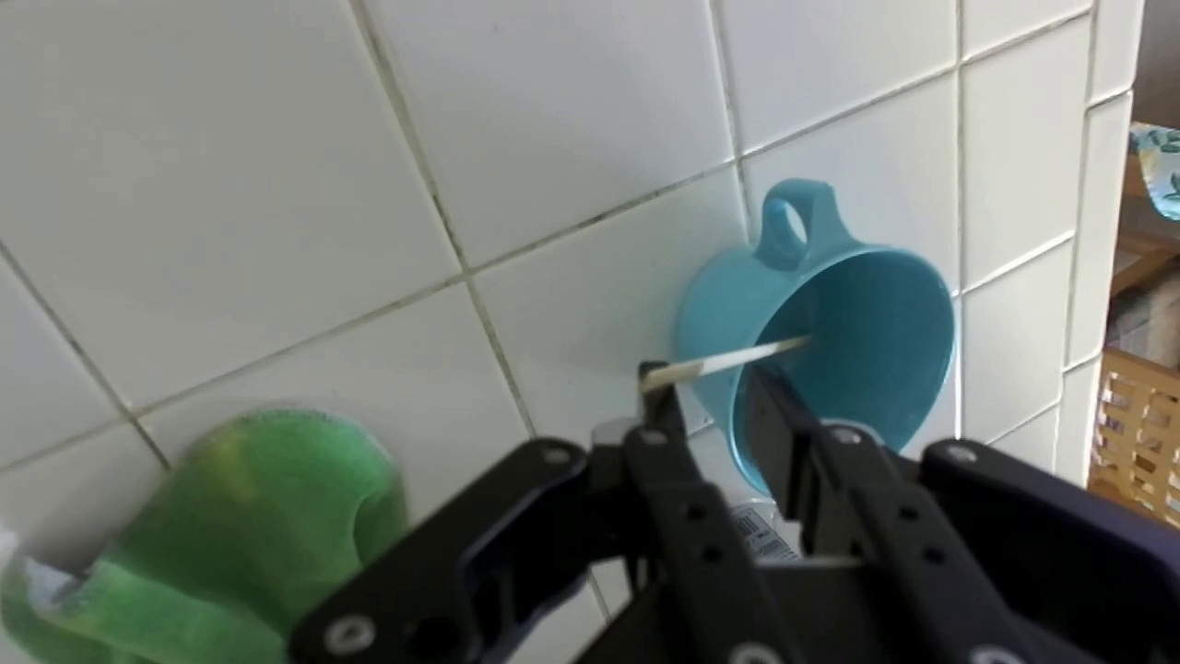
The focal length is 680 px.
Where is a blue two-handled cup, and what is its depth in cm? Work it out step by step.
Position in the image: (722, 305)
Opposite edges: (716, 256), (953, 356)
Size in pixels = √((953 - 716)² + (356 - 256)²) = 257 px
Actual size ≈ 9.2 cm
Distance = focal length × actual size / size in pixels = 680 × 9.2 / 257 = 24.3 cm
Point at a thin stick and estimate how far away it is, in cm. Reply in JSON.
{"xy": [734, 361], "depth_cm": 21.9}
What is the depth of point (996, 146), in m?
0.31
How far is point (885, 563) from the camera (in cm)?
8.8
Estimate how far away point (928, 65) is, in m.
0.28
